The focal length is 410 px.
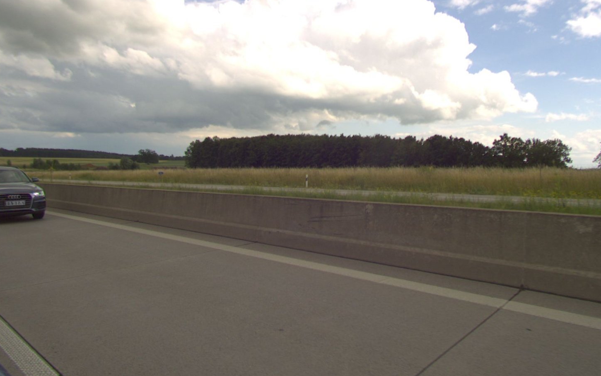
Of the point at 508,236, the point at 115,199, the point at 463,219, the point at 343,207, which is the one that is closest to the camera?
the point at 508,236

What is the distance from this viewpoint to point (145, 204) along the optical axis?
11608 millimetres

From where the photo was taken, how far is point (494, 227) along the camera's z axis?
206 inches

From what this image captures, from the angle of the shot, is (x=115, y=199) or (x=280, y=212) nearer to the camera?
(x=280, y=212)

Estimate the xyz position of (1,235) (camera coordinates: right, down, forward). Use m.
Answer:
(-6.76, 1.04, 9.78)

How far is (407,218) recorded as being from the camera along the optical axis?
6.05 m

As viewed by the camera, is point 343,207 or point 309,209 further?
point 309,209

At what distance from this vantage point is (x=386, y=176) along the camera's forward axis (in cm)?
3402

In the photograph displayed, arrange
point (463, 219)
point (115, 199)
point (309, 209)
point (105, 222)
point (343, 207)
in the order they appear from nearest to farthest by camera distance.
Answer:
point (463, 219), point (343, 207), point (309, 209), point (105, 222), point (115, 199)

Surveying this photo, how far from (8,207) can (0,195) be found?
64 cm

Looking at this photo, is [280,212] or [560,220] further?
[280,212]

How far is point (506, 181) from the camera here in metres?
26.8

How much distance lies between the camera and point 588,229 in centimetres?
452

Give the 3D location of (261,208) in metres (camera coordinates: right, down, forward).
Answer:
(-0.75, 0.39, 8.28)

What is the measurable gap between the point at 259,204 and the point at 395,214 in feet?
10.2

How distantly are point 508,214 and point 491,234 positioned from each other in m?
0.31

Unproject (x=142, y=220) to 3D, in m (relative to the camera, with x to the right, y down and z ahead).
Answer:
(-4.26, 0.84, 11.45)

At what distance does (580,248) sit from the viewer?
14.9ft

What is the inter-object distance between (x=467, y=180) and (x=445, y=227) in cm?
2383

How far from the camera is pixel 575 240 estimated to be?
463 centimetres

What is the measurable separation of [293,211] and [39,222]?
845 centimetres

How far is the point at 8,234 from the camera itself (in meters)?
10.1

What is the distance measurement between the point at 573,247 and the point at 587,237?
0.18 meters
